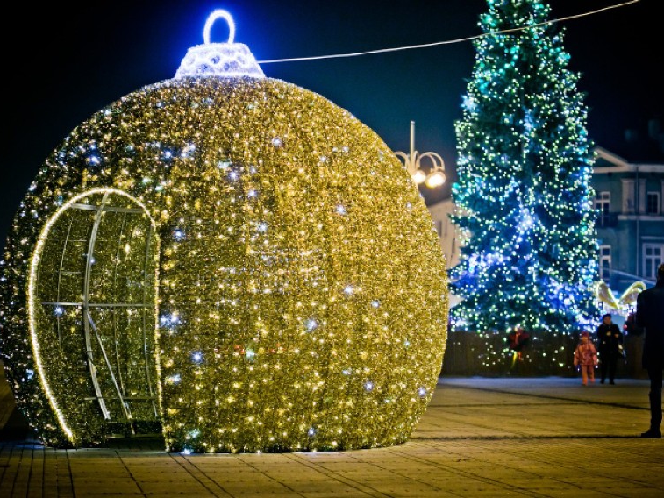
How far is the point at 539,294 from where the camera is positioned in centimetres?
3906

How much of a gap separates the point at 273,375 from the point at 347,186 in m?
2.23

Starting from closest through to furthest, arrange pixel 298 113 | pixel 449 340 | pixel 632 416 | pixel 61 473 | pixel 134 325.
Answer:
pixel 61 473 → pixel 298 113 → pixel 134 325 → pixel 632 416 → pixel 449 340

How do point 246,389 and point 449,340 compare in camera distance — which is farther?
point 449,340

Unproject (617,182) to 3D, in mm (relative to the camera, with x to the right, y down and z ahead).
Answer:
(17956, -4172, 73696)

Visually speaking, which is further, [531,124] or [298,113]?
[531,124]

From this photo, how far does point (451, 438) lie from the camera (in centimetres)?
1440

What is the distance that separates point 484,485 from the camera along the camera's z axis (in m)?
10.1

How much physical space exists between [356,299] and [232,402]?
5.49 feet

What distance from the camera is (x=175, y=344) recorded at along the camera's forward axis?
38.7 feet

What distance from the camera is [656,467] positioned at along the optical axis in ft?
38.0

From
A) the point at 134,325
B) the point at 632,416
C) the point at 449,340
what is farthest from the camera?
the point at 449,340

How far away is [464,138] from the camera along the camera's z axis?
40160 mm

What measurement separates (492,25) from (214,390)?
29875 mm

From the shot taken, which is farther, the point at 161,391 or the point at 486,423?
the point at 486,423

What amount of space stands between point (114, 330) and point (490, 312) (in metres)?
25.3

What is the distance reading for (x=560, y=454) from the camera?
41.8 feet

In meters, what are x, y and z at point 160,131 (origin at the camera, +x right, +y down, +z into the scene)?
(-1.83, -1.25, 12.60)

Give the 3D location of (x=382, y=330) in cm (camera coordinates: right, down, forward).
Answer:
(54, 86, 1242)

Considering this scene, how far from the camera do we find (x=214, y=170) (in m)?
12.3

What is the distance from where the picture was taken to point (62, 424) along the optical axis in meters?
12.8

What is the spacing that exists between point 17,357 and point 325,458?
3586mm

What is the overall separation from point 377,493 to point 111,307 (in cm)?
658
